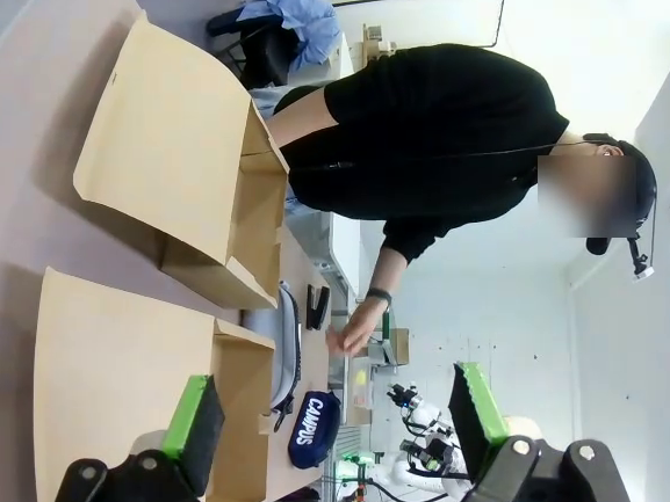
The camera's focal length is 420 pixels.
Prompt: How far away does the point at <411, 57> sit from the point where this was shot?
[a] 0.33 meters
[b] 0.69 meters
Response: b

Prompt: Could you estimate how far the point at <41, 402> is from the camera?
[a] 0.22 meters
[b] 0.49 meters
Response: a

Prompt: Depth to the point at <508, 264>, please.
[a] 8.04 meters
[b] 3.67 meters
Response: b

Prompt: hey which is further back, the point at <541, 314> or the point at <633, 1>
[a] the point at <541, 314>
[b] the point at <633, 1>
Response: a

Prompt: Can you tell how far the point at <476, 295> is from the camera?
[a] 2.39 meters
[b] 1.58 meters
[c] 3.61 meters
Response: c

